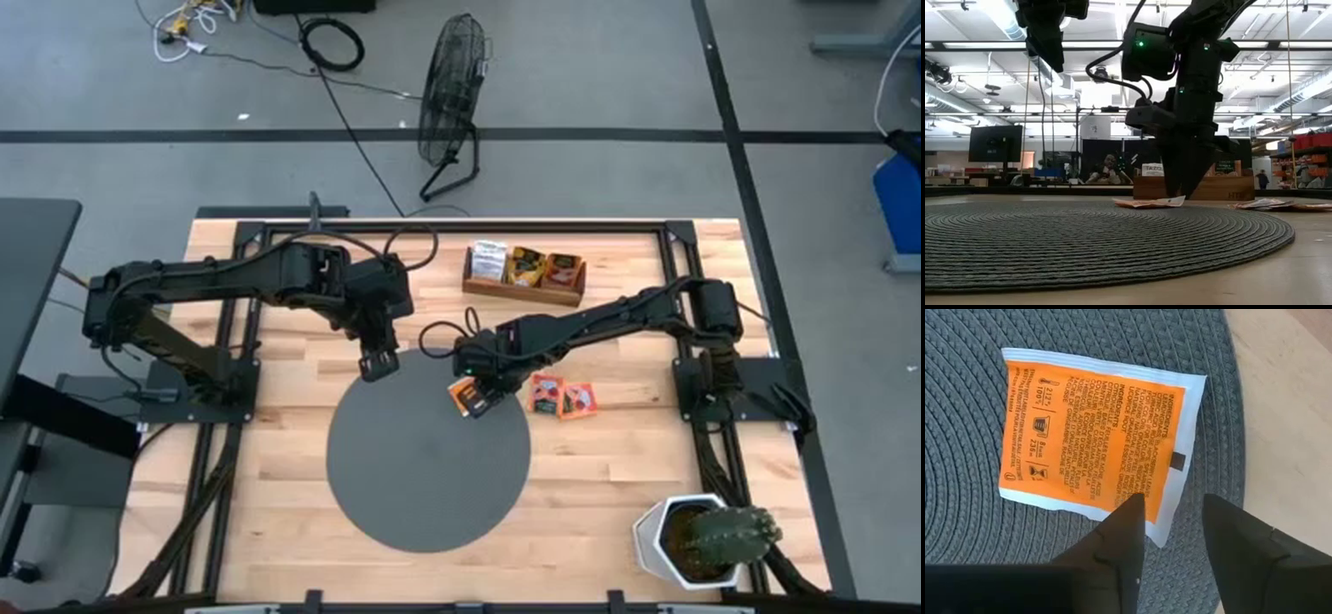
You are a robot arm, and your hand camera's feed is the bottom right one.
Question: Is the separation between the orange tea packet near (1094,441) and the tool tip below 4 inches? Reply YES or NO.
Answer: YES

